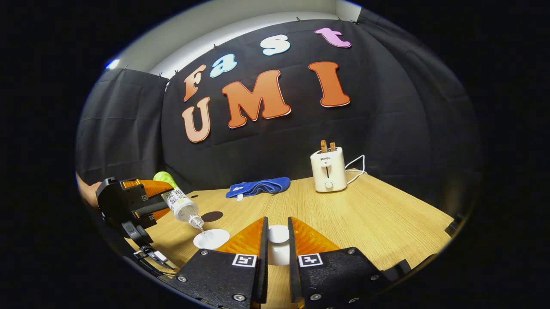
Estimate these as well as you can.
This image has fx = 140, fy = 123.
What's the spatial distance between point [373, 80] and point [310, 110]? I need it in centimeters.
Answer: About 39.4 centimeters
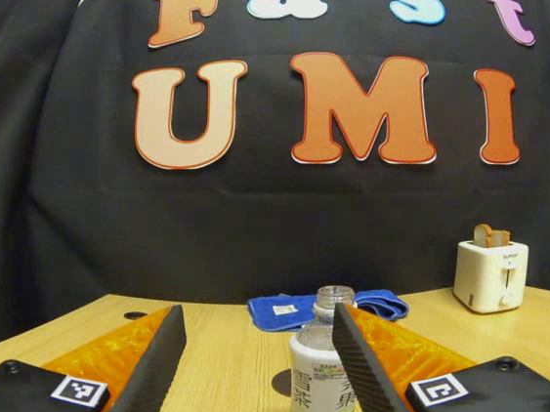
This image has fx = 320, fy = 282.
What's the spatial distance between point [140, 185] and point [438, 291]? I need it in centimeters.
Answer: About 81.3 centimeters
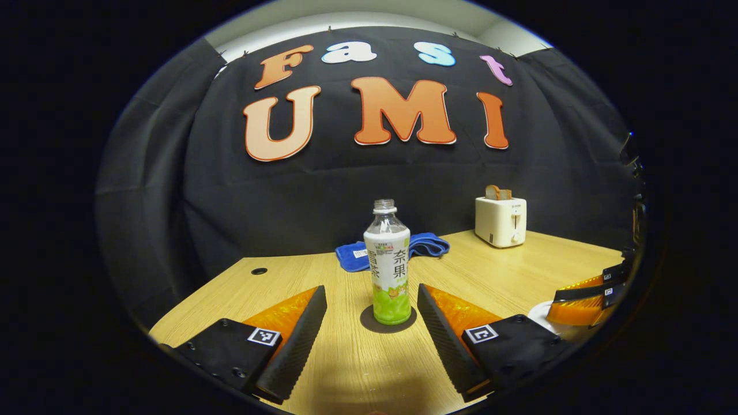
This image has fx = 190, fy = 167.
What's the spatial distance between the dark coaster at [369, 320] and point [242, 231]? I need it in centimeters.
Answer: About 55.3 centimeters
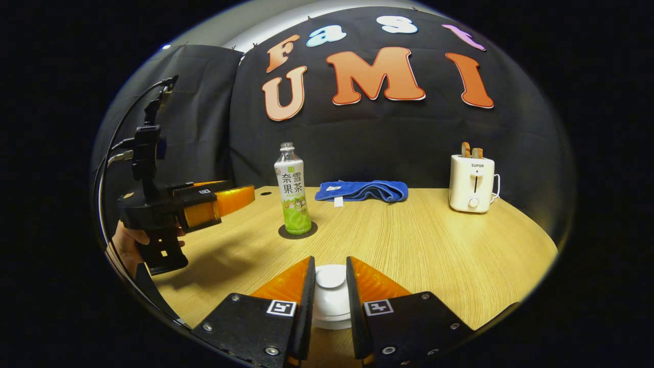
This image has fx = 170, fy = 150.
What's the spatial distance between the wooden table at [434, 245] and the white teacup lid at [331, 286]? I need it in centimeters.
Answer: About 21.8 centimeters
